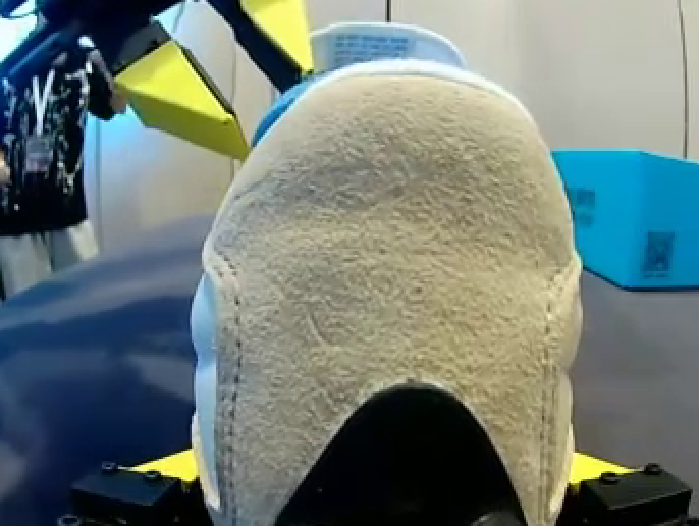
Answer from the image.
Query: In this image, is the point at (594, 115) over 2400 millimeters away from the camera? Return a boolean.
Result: false
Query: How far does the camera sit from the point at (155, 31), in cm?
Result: ~11.0 centimeters
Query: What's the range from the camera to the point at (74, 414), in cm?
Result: ~17.3 centimeters
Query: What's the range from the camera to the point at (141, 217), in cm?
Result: ~188.1 centimeters
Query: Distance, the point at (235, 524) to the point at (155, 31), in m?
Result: ~0.133 meters
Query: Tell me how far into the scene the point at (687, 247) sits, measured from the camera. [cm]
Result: ~35.3 centimeters
